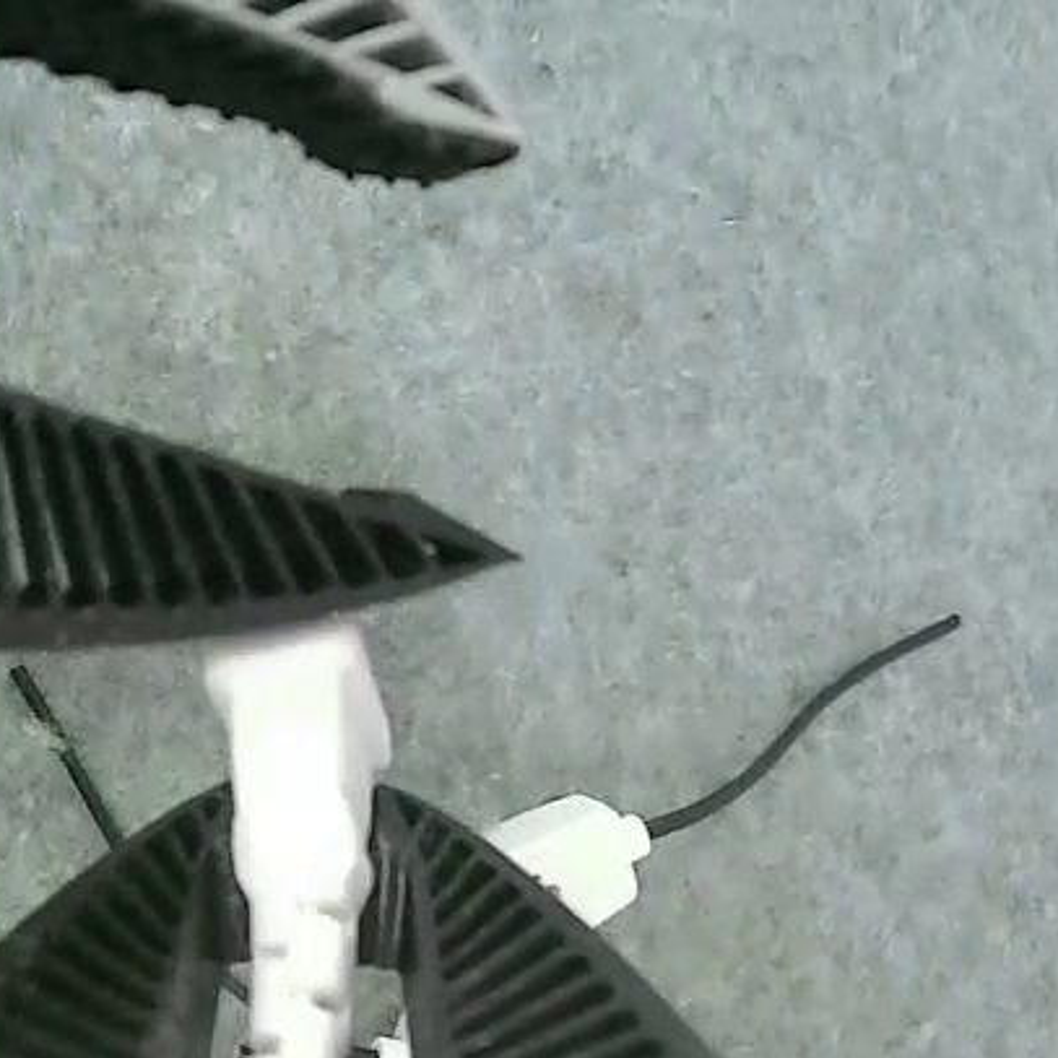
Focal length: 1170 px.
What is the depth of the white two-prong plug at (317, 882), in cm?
10.6
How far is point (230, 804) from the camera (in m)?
0.118
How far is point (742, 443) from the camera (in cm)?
33.9
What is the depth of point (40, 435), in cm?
9.5
